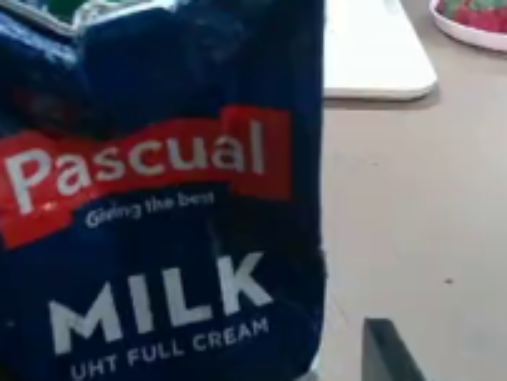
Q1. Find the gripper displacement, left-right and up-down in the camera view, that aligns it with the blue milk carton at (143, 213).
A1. You'd go 0.7 centimetres to the left and 4.6 centimetres up.

